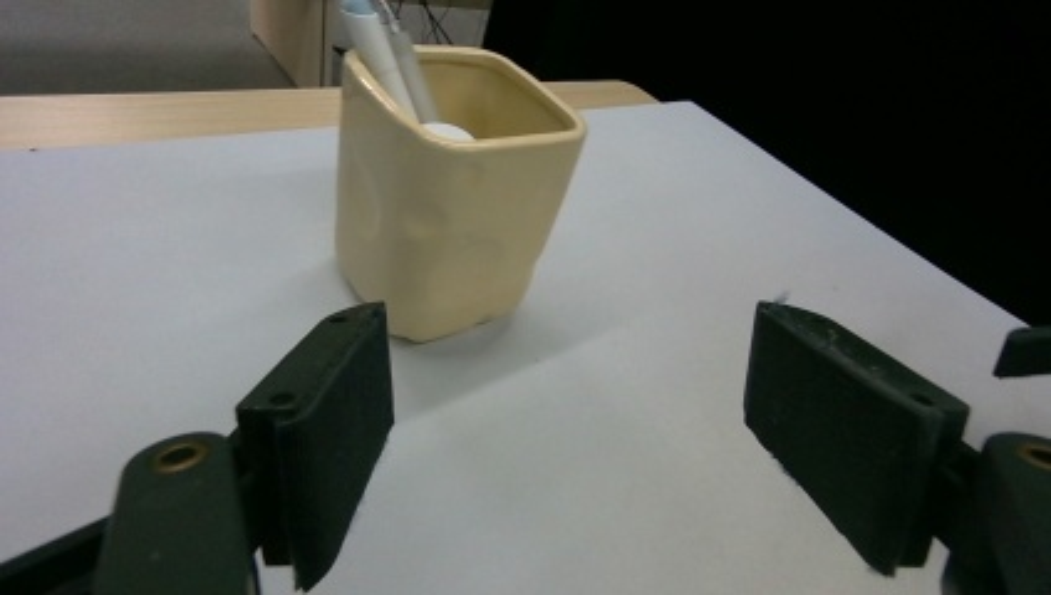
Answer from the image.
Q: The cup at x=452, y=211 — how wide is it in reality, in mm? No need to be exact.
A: 97 mm
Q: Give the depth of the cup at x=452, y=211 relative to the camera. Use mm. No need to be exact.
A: 201 mm
